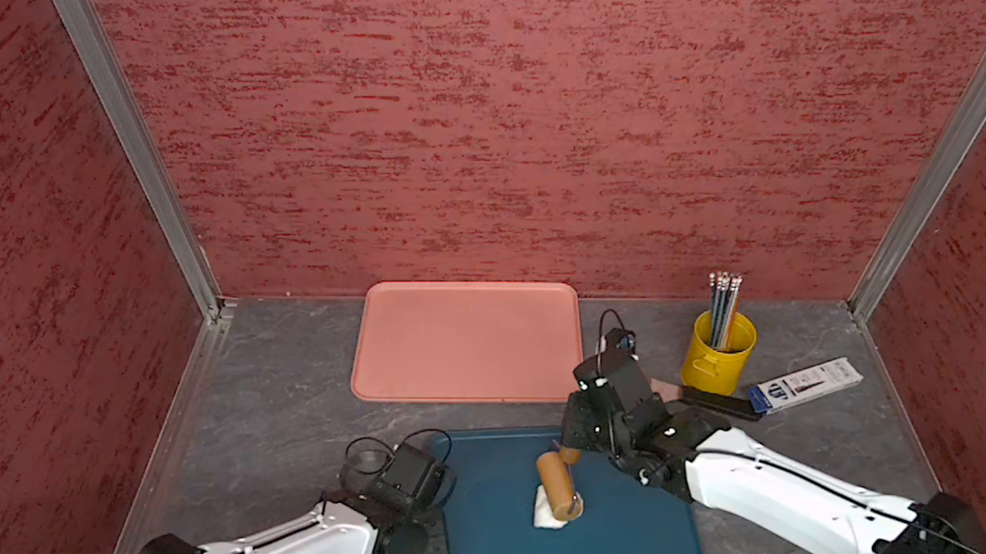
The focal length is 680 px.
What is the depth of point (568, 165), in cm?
105.0
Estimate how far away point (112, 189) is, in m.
0.972
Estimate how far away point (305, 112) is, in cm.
98.4
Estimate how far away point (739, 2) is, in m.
0.861
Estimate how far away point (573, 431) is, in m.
0.799
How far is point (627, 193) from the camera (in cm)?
109.3
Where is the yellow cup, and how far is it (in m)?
(707, 368), 1.042 m
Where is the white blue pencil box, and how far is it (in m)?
(777, 392), 1.095 m
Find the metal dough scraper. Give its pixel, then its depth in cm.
(698, 398), 107.8 cm
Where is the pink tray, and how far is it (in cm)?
(429, 340), 117.6 cm
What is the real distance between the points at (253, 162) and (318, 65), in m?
0.203
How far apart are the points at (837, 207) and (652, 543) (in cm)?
63.3
